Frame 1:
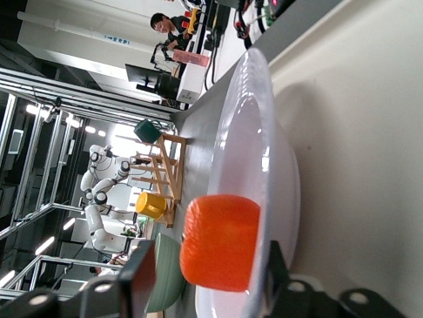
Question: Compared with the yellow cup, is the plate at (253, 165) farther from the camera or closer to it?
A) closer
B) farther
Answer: A) closer

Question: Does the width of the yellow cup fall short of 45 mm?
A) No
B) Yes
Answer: A) No

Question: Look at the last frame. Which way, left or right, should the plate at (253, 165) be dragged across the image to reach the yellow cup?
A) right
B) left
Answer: B) left

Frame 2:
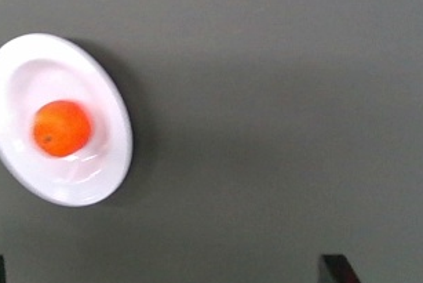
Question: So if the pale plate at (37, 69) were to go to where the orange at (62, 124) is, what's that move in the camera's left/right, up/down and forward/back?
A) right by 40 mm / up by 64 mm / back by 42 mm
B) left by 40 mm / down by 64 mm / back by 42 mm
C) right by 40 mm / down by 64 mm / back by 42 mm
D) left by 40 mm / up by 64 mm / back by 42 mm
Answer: C) right by 40 mm / down by 64 mm / back by 42 mm

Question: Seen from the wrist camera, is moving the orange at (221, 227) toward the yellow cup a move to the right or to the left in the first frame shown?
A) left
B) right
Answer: A) left

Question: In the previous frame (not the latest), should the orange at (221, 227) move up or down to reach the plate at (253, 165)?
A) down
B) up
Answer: B) up

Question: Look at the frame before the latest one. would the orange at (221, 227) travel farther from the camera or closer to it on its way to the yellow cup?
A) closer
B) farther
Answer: B) farther

